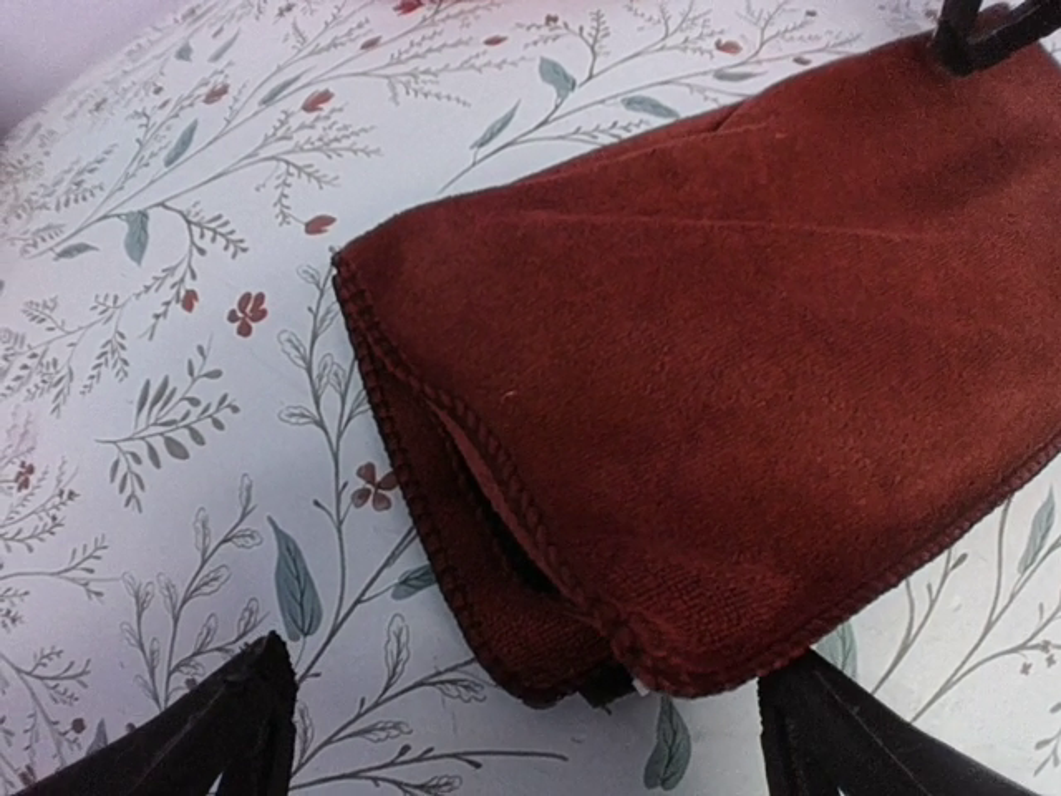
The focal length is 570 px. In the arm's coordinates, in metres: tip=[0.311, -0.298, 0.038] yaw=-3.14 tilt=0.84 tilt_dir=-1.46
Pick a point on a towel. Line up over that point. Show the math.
Towel: pixel (702, 377)
Where the gripper would land: (537, 666)
Error right in the image ~ 0.037 m
Error up in the image ~ 0.061 m
Image right, in the arm's axes = (cos(yaw), sin(yaw)) = (cos(-3.14), sin(-3.14)) = (-1.000, -0.002)
Image up, in the arm's axes = (-sin(yaw), cos(yaw)) = (0.002, -1.000)
Move = error right * image right + error up * image up = 0.037 * (-1.000, -0.002) + 0.061 * (0.002, -1.000) = (-0.037, -0.061) m
New position = tip + move = (0.311, -0.298) + (-0.037, -0.061) = (0.274, -0.359) m
Distance to move = sqrt((-0.037)**2 + (-0.061)**2) = 0.071 m
Lined up before moving (within 0.02 m)? 0.071 >= 0.02, so no
